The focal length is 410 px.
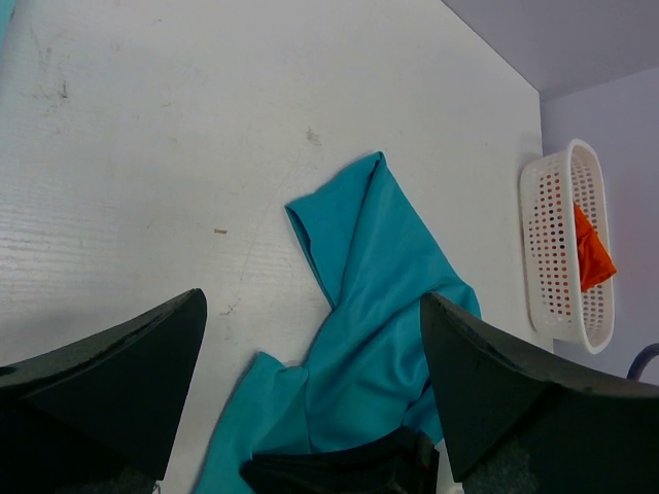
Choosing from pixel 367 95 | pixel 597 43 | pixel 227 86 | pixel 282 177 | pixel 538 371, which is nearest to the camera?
pixel 538 371

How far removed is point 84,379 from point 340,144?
1.118 ft

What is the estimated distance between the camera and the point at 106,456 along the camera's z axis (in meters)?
0.084

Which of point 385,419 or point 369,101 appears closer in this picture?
point 385,419

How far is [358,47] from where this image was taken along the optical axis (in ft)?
1.367

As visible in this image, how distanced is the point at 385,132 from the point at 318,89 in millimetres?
100

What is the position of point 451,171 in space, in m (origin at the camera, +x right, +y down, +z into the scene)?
(0.164, -0.106, 0.533)

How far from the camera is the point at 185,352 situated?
128mm

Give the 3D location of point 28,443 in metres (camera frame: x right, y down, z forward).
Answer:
(-0.046, 0.030, 0.062)

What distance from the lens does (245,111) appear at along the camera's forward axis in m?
0.314

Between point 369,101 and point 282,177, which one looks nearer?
point 282,177

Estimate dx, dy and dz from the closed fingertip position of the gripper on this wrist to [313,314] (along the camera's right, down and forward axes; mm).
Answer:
(-7, 37, 200)

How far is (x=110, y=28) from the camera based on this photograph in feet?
0.814

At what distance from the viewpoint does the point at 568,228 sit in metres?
0.613

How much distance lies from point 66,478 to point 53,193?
0.644ft

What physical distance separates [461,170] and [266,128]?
326 millimetres

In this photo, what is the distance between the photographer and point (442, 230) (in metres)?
0.507

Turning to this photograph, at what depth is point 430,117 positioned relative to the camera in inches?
19.93

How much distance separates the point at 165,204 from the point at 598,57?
0.767 m

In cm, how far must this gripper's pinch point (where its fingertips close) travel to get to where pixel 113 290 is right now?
15.3

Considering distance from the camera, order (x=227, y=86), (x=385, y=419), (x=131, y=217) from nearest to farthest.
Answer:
1. (x=131, y=217)
2. (x=227, y=86)
3. (x=385, y=419)

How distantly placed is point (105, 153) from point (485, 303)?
0.509 metres

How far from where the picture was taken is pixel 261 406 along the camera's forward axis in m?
0.302

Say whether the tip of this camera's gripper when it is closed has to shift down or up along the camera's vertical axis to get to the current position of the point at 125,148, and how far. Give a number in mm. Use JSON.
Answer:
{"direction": "up", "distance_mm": 81}

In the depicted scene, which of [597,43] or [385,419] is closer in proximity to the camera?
[385,419]

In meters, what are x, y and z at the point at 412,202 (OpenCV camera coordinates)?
(0.097, -0.057, 0.465)

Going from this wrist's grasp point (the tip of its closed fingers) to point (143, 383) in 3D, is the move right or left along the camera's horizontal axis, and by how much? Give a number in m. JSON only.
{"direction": "left", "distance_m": 0.041}
